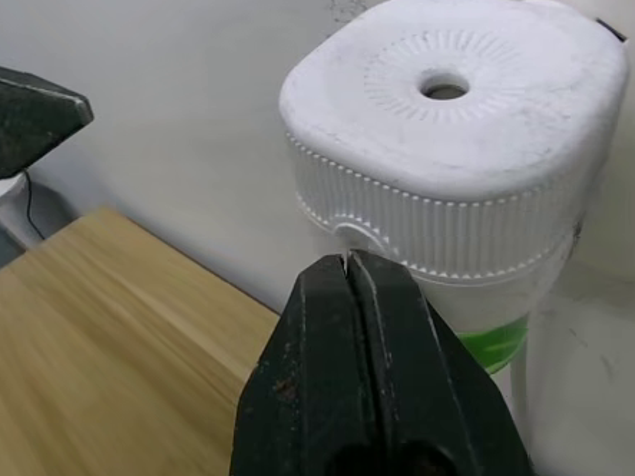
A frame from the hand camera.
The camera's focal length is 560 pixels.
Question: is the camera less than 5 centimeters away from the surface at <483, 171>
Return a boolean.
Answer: false

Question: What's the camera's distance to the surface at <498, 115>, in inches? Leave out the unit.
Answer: 3.5

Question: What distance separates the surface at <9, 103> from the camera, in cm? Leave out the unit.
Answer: 11.9

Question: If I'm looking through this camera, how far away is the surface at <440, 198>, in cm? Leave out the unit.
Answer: 8.3

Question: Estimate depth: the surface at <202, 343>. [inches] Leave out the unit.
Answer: 17.5

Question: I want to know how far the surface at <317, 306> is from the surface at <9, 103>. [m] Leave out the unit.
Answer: 0.089

